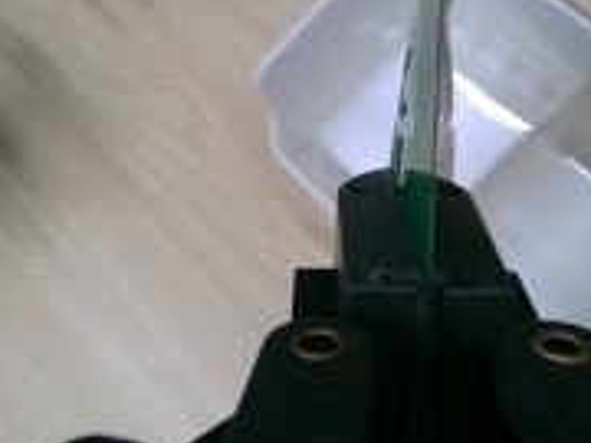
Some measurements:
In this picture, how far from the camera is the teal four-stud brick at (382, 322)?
This photo doesn't show any teal four-stud brick.
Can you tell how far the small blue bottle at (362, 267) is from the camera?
I can't see the small blue bottle here.
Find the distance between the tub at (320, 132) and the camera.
~42.9 centimetres
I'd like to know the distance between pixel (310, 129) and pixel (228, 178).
~6.4 centimetres
